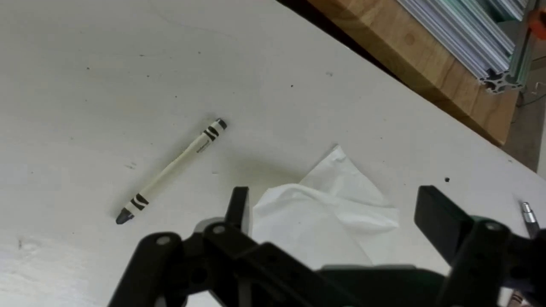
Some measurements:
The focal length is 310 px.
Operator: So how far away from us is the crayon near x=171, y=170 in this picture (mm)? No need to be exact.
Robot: 198
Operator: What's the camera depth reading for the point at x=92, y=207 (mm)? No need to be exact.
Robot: 182
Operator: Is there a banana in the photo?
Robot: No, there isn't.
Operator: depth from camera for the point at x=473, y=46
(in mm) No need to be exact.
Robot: 348
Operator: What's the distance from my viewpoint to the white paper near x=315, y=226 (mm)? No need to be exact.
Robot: 237
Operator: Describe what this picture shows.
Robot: A black gripper reaches over a white surface holding a crayon and a crumpled white paper or tissue, with a wooden surface and metal bars in the top right corner.
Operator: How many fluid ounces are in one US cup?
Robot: There are 8 fluid ounces in one US cup.
